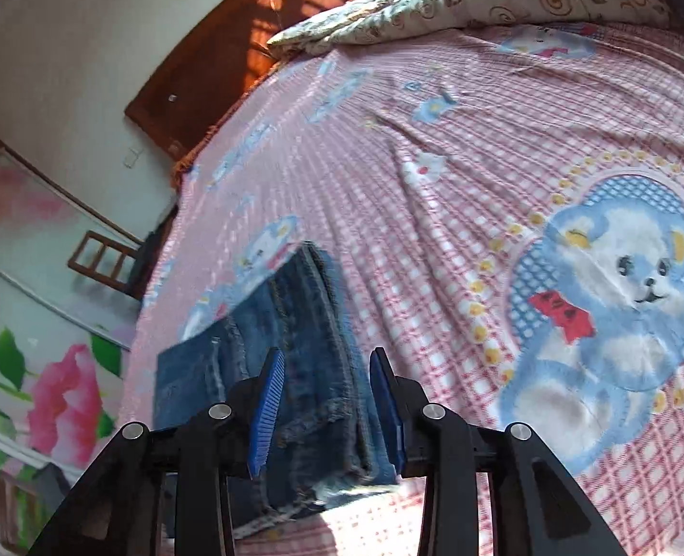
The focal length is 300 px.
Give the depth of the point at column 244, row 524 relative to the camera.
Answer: 0.149 m.
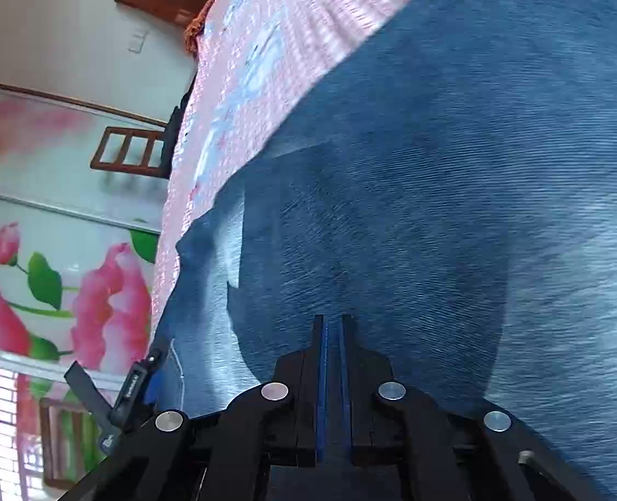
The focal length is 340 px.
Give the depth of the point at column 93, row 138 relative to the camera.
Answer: 1.747 m.
